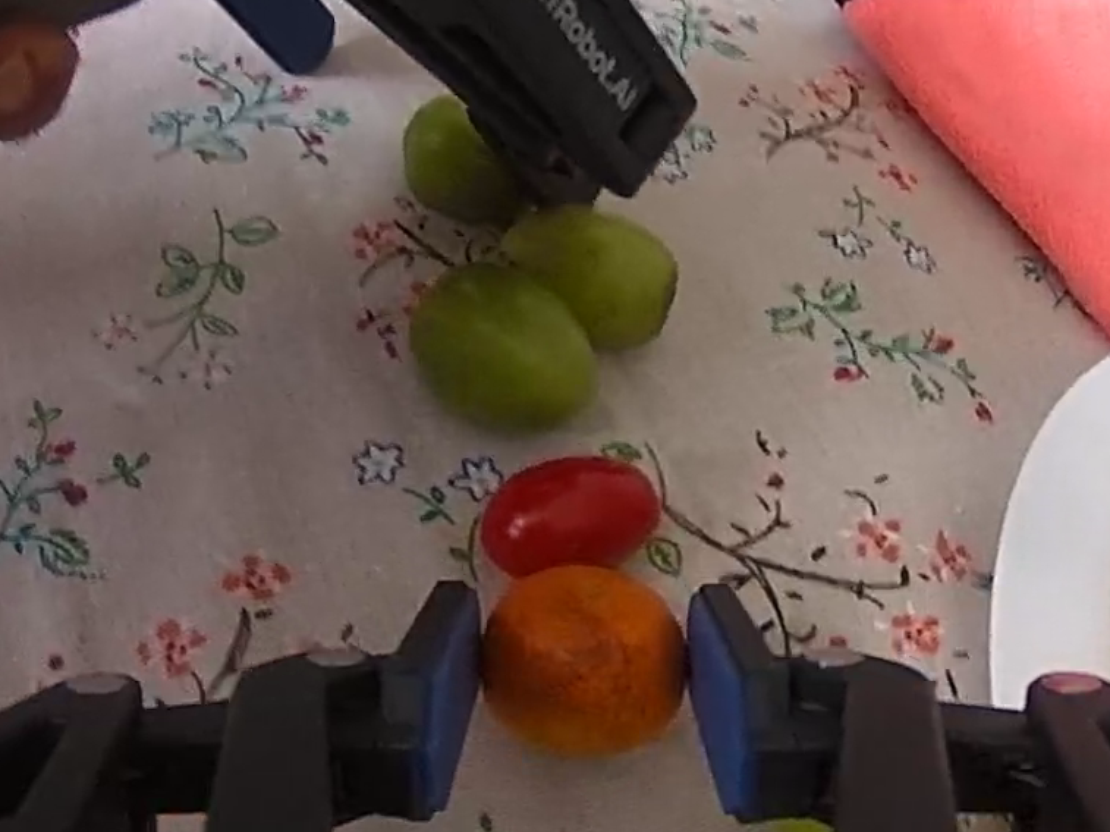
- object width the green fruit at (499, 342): 34 mm
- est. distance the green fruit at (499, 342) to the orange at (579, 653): 75 mm
